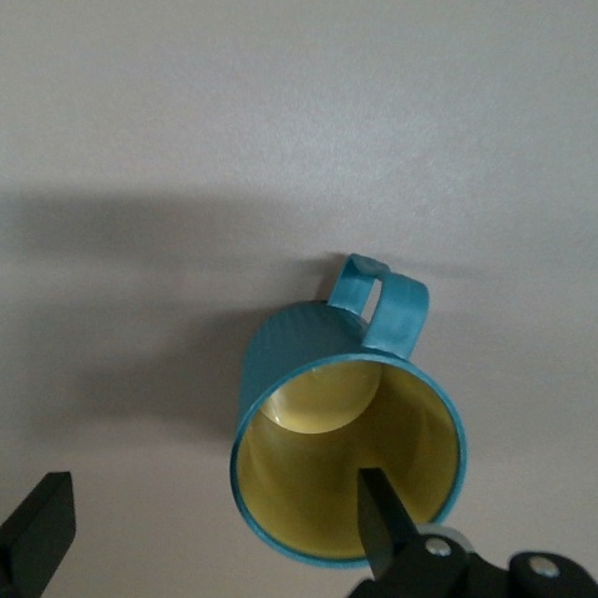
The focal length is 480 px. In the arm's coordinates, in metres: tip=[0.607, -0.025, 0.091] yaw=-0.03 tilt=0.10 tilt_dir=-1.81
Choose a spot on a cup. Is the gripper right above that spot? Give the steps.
Cup: pixel (336, 401)
Spot straight below the gripper: (231, 375)
Offset right in the image ~ 0.054 m
Offset up in the image ~ -0.012 m
Image right, in the arm's axes = (cos(yaw), sin(yaw)) = (cos(-0.03), sin(-0.03)) = (1.000, -0.030)
Image up, in the arm's axes = (-sin(yaw), cos(yaw)) = (0.030, 1.000)
Move = offset right * image right + offset up * image up = 0.054 * (1.000, -0.030) + (-0.012) * (0.030, 1.000) = (0.054, -0.014) m
New position = tip + move = (0.607, -0.025) + (0.054, -0.014) = (0.661, -0.039) m
Length of the move = sqrt(0.054**2 + (-0.014)**2) = 0.056 m
Lined up (within 0.02 m)? 0.056 >= 0.02, so no
